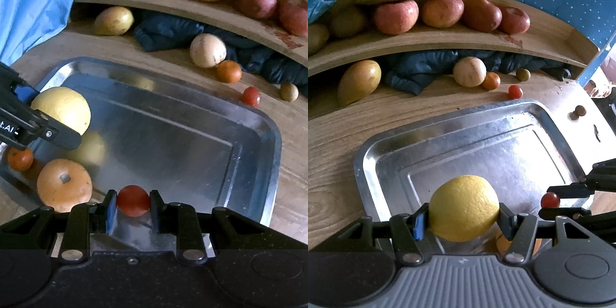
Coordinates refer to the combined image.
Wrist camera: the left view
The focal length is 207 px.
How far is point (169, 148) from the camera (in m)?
0.207
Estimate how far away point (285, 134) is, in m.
0.200
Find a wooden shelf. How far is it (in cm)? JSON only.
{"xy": [214, 10], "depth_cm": 22.4}
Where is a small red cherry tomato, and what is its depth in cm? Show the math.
Position in the image: (133, 200)
Edges: (133, 185), (133, 217)
Apparent size = 217 − 185 = 32 px
Actual size ≈ 2.2 cm
Depth = focal length × actual size / apparent size = 207 × 2.2 / 32 = 14.2 cm
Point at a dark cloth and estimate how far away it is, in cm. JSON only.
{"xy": [167, 33], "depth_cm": 26.7}
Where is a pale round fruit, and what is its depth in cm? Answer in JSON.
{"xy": [207, 49], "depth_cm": 22.2}
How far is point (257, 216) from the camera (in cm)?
15.6
